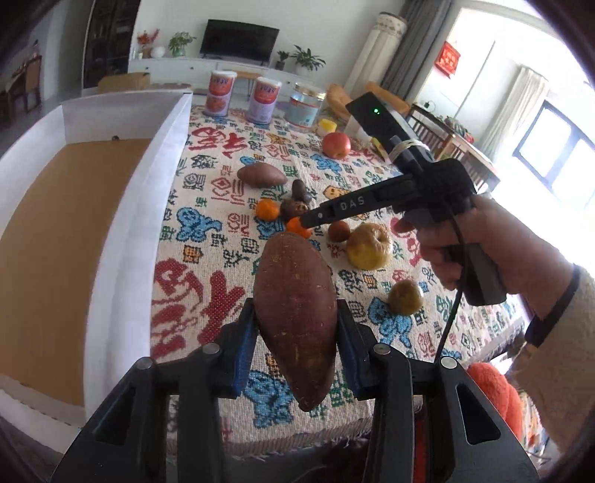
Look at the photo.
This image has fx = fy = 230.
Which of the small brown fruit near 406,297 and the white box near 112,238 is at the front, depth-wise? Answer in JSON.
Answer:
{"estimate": "white box"}
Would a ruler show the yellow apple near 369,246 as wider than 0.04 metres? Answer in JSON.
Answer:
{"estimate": true}
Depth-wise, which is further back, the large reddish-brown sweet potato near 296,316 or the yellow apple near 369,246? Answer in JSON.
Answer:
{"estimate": "yellow apple"}
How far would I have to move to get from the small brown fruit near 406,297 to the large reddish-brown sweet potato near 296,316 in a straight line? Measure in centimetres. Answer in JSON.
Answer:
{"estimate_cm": 21.4}
